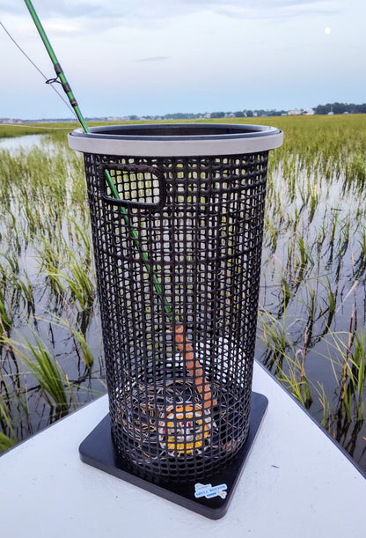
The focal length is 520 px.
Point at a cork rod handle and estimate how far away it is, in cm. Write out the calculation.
Pixel: (193, 365)
Edges: (175, 324), (210, 406)
Size in the image = √((210 - 175)² + (406 - 324)²) = 89 px
Physical size ≈ 17.1 cm
Distance = focal length · physical size / size in the image = 520 · 17.1 / 89 = 99.9 cm
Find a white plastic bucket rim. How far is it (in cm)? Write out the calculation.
Pixel: (177, 139)
Edges: (69, 141), (282, 137)
Size in the image = √((282 - 69)² + (141 - 137)²) = 213 px
Physical size ≈ 33.1 cm
Distance = focal length · physical size / size in the image = 520 · 33.1 / 213 = 80.8 cm
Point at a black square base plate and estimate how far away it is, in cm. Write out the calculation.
Pixel: (178, 493)
Edges: (81, 458), (241, 470)
Size in the image = √((241 - 81)² + (470 - 458)²) = 160 px
Physical size ≈ 31.1 cm
Distance = focal length · physical size / size in the image = 520 · 31.1 / 160 = 101.1 cm
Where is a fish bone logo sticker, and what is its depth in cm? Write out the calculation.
Pixel: (210, 490)
Edges: (195, 490), (226, 491)
Size in the image = √((226 - 195)² + (491 - 490)²) = 31 px
Physical size ≈ 5.8 cm
Distance = focal length · physical size / size in the image = 520 · 5.8 / 31 = 97.3 cm
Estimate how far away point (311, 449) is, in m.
1.073
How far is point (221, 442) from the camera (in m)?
1.042
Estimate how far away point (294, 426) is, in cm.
113.8
